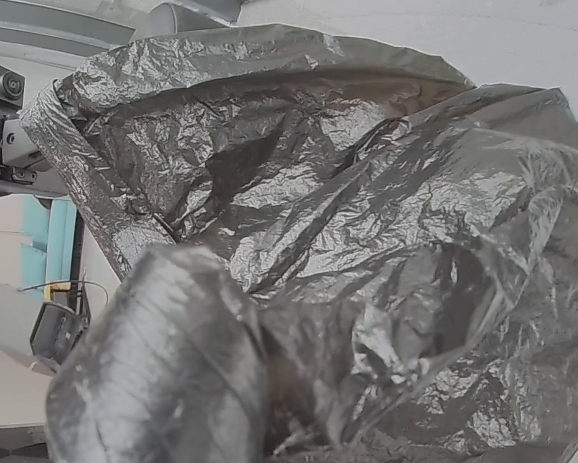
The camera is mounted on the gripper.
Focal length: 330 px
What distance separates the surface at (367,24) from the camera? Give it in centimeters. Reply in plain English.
The depth of the surface at (367,24) is 66.5 centimeters.

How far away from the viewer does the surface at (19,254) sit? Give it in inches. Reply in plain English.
The surface at (19,254) is at a depth of 124.7 inches.

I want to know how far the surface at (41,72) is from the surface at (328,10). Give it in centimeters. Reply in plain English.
The real-world distance between the surface at (41,72) and the surface at (328,10) is approximately 335.6 centimeters.

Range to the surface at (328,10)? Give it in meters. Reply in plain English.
The estimated depth of the surface at (328,10) from the camera is 0.747 meters.

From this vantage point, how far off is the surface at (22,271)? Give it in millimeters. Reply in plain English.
The surface at (22,271) lies at roughly 3144 millimeters from the camera.

